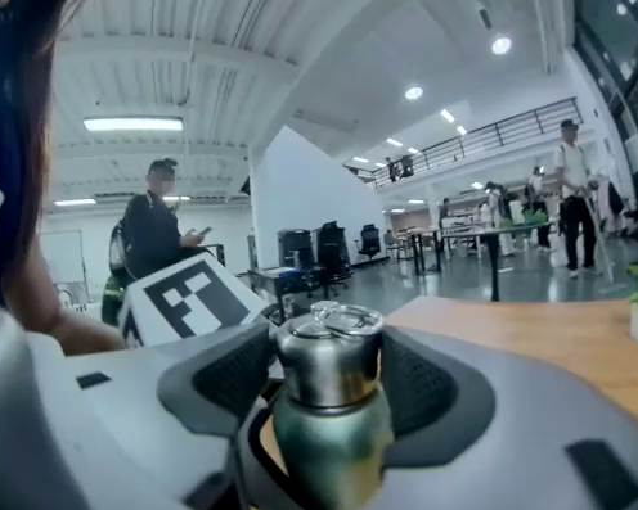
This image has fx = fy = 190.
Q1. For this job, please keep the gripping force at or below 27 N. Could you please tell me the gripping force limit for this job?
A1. 27 N

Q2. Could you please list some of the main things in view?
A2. Metal bottle, gripper, marker cube, people, chairs, tables

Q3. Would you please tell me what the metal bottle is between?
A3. The two gripper jaws

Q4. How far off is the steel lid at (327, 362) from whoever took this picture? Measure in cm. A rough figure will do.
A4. roughly 8 cm

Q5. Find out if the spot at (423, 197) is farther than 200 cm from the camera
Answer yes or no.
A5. yes

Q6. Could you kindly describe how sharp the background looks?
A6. Somewhat soft and blurry

